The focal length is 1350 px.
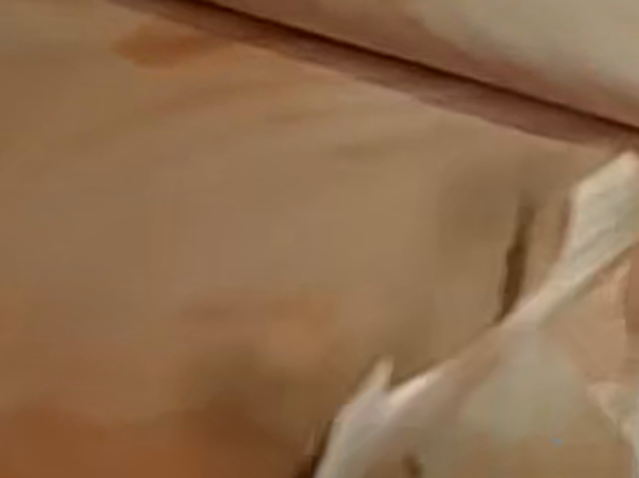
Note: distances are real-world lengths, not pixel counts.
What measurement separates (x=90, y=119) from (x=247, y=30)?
8.4 centimetres

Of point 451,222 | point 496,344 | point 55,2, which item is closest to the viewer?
point 496,344

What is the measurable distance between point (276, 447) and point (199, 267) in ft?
0.306

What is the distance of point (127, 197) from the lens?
620 millimetres

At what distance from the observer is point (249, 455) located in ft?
1.822

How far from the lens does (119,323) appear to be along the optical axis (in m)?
0.589

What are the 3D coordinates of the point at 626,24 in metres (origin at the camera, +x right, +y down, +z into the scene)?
(0.135, -0.095, 0.591)

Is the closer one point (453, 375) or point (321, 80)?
point (453, 375)

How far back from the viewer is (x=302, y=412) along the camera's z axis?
558mm

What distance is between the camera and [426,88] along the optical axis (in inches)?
24.55

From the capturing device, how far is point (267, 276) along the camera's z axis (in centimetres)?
59.4

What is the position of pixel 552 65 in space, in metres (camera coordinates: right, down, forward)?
(0.101, -0.076, 0.585)

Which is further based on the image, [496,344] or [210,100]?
[210,100]

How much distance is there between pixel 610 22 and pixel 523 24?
3.9cm

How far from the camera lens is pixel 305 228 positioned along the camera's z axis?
60.2 cm

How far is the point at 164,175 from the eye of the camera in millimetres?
623

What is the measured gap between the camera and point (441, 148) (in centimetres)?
61.0

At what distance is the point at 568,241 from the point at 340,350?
0.105 meters

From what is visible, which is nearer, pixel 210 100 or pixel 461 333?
pixel 461 333

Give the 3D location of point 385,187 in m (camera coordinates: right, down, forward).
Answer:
(0.029, -0.023, 0.604)

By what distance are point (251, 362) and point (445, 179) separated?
0.119m

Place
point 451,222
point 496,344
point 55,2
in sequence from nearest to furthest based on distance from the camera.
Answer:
point 496,344, point 451,222, point 55,2

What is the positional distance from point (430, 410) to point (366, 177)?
0.399 feet
